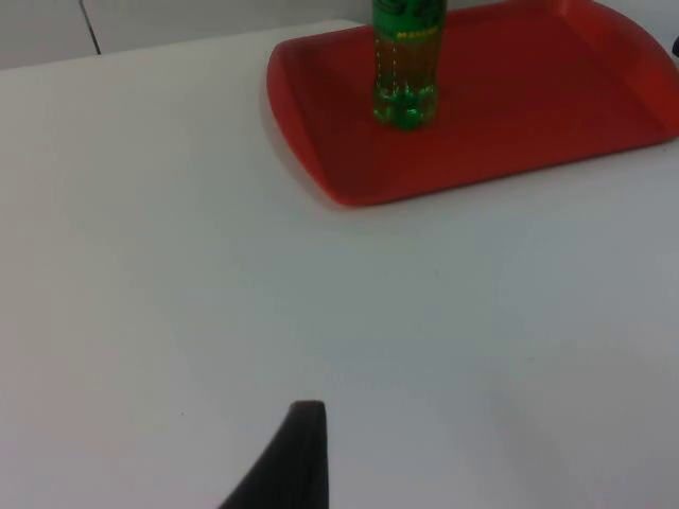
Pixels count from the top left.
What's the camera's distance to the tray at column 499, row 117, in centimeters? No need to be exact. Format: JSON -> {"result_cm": 63}
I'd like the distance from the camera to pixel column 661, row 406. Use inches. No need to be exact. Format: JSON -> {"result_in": 17}
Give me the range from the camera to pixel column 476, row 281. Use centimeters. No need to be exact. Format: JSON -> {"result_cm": 50}
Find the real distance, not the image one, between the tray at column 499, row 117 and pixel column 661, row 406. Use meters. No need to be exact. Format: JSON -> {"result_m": 0.31}
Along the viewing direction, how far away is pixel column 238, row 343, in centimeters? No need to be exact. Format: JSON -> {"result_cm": 47}
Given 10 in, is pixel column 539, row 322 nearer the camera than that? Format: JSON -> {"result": false}
